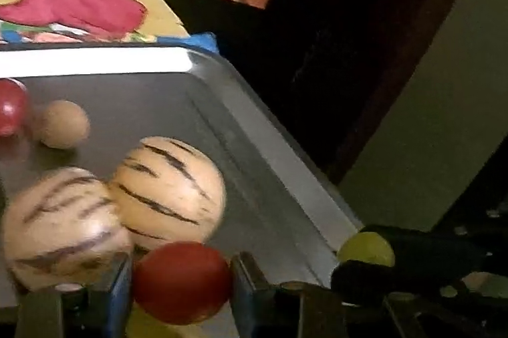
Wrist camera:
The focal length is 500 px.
To slide the brown round fruit at (62, 125) toward the centre of the photo, which side of it should I push, left or right? -> left
To centre the brown round fruit at (62, 125) in the photo, should the brown round fruit at (62, 125) be slid right or left, as seen from the camera? -> right
